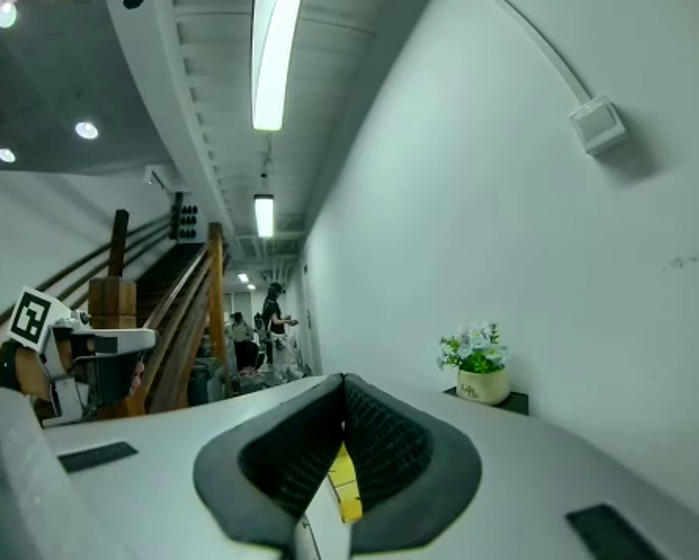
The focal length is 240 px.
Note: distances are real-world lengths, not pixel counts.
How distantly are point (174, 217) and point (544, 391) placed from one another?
542.2cm

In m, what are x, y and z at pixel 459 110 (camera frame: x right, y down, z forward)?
(0.345, -0.519, 0.589)

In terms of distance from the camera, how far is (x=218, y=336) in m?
2.531

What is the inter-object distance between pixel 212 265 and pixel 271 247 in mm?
1358

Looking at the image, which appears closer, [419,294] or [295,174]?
[419,294]

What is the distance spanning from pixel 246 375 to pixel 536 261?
11.067ft

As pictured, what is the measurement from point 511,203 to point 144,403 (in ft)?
5.984

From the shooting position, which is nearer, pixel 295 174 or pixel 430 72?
pixel 430 72

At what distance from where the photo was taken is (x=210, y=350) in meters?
2.452

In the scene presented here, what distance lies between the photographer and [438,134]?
0.701m

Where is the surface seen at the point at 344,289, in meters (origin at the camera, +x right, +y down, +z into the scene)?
(-0.043, 0.075, 1.872)

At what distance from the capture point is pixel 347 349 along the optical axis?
1908 millimetres

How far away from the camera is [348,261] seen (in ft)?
5.673

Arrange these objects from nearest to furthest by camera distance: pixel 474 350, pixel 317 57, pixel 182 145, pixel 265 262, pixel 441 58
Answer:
pixel 474 350 < pixel 441 58 < pixel 317 57 < pixel 182 145 < pixel 265 262

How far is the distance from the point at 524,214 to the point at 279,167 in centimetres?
228.7

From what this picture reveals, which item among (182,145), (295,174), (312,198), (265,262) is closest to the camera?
(182,145)

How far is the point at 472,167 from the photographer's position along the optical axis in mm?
596

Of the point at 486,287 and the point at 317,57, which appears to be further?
the point at 317,57

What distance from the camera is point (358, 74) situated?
1228 mm

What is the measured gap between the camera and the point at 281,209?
3.111m

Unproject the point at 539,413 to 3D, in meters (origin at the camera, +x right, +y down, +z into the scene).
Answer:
(0.463, 0.334, 0.450)

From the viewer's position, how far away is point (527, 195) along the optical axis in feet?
1.500

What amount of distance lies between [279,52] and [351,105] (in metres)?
0.723
